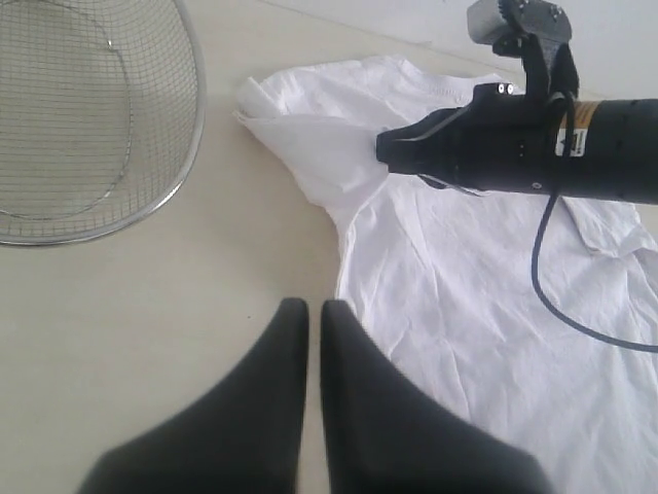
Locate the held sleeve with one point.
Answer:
(309, 144)

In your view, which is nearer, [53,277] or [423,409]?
[423,409]

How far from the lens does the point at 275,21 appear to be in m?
0.56

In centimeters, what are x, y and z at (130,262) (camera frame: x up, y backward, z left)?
(-2.8, -36.6, 14.1)

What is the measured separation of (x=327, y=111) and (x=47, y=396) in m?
0.34

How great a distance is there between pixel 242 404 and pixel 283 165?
0.40 metres

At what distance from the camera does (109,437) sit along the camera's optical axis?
1.014 ft

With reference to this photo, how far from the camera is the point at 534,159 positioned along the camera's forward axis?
0.27 m

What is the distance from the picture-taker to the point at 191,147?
13.70 inches

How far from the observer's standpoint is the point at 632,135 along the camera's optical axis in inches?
9.42

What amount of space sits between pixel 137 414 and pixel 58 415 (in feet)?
0.15

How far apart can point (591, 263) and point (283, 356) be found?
1.827 ft

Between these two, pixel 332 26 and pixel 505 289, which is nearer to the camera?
pixel 505 289

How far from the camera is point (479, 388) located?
0.43 metres

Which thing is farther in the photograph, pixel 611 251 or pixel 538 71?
pixel 611 251

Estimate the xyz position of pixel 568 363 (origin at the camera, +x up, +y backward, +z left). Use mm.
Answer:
(-131, -480, -227)

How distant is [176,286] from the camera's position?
37.0cm

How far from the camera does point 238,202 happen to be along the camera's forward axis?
0.42m
